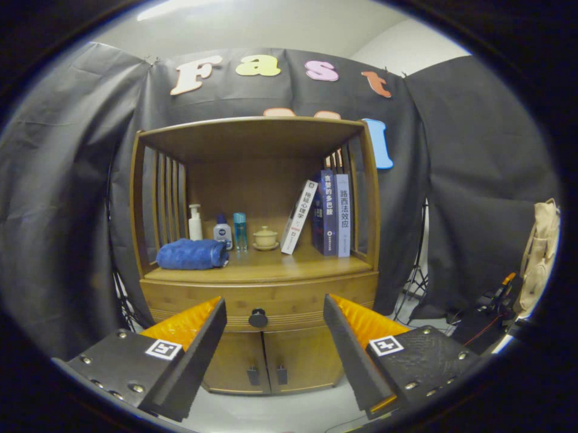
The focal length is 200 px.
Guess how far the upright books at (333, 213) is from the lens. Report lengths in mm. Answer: 538 millimeters
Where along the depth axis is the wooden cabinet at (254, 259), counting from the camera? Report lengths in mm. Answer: 533 millimeters
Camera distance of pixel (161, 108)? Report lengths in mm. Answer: 659 millimeters
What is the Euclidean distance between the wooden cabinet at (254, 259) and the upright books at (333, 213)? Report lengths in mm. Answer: 265 millimeters
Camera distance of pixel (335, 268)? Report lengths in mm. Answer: 432 millimeters
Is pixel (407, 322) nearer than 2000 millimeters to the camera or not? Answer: yes
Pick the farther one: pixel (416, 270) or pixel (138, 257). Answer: pixel (416, 270)
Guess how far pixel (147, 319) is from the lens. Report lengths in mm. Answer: 634 millimeters
